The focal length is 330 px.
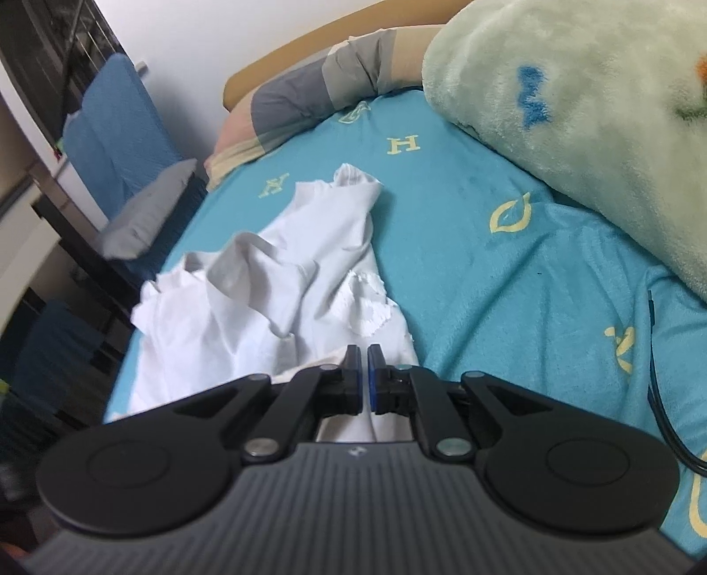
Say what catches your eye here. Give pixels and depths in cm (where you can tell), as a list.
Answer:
- green fleece blanket [587, 110]: 14.9 cm
- black cable [667, 429]

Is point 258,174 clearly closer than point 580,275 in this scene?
No

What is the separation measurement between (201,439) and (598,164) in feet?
0.788

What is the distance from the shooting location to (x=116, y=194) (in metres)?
1.105

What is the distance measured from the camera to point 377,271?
234 millimetres

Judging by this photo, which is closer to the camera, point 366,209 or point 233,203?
point 366,209

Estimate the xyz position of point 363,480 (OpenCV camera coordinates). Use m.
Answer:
(0.000, 0.035, 0.049)

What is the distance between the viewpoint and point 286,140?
1.832ft

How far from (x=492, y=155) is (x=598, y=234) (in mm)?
126

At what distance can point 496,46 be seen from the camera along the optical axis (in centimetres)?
19.3

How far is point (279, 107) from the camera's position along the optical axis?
518 millimetres

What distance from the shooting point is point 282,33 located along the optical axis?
2.460ft

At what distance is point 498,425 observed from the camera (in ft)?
0.203

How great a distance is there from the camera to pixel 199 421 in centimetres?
6.2

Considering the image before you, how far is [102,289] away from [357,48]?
2.661ft

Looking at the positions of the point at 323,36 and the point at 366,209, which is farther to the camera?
the point at 323,36

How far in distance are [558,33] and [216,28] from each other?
1043 mm

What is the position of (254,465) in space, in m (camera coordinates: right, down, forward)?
(-0.020, 0.036, 0.053)
